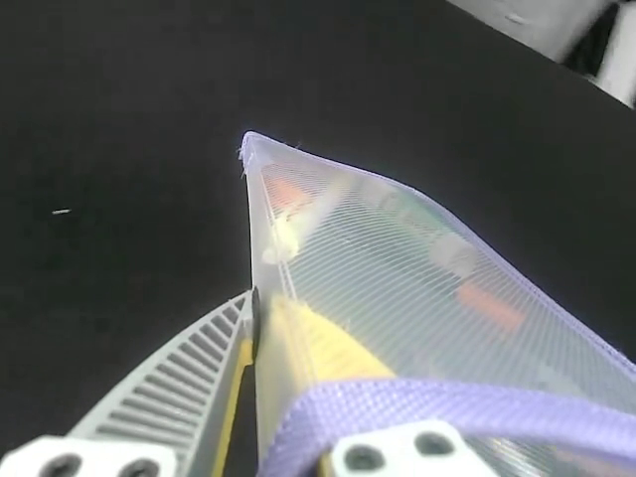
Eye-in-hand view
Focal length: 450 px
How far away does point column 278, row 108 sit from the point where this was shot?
~303mm
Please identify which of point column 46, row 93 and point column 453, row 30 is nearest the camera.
point column 46, row 93
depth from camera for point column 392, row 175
~310mm
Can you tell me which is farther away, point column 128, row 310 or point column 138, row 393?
point column 128, row 310
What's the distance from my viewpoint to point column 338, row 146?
~306mm
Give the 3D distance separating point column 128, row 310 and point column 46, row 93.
~144mm
